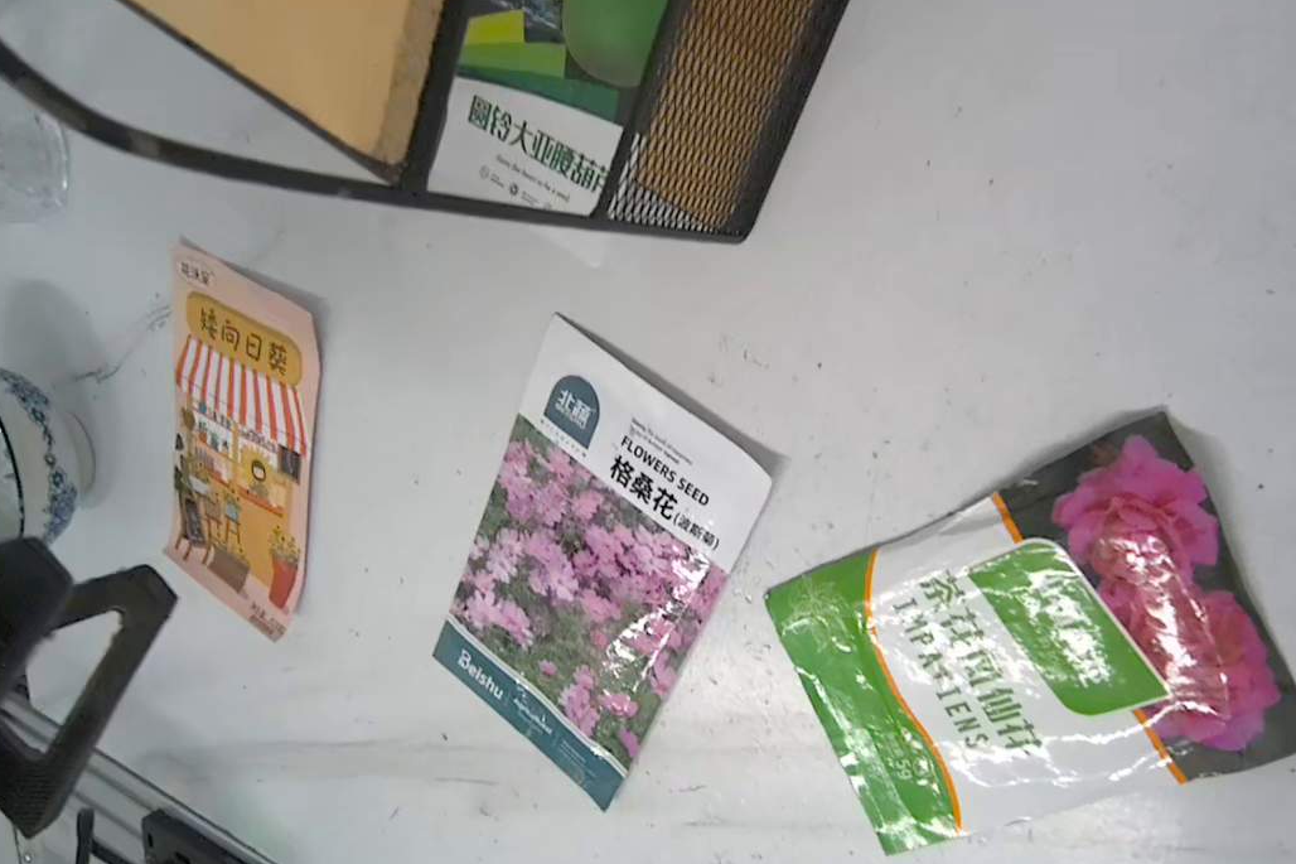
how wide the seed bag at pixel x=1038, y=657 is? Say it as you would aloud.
One hundred millimetres
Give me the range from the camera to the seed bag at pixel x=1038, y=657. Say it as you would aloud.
Two hundred seventy-nine millimetres
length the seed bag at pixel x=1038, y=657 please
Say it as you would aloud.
One hundred forty-five millimetres
